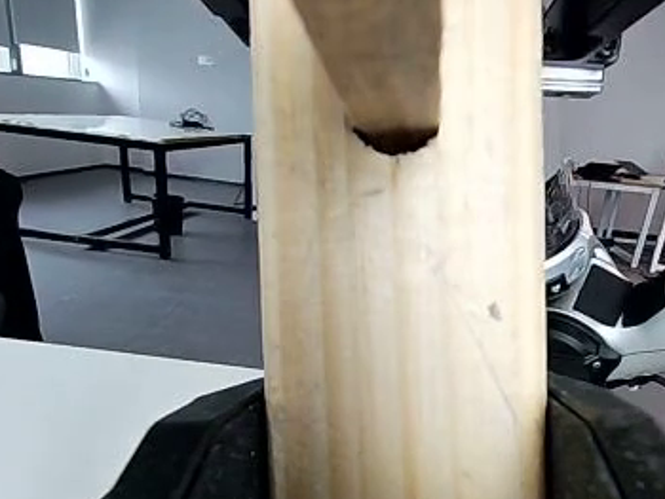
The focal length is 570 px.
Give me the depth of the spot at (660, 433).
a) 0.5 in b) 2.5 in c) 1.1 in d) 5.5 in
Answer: b
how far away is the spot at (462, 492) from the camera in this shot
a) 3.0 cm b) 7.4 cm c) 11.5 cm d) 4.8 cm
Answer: b
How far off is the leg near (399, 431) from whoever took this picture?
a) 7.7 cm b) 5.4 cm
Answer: a
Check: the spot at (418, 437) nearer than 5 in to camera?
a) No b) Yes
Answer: b
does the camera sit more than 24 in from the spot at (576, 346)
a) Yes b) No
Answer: b
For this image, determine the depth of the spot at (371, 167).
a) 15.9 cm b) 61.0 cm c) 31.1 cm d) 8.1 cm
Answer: d
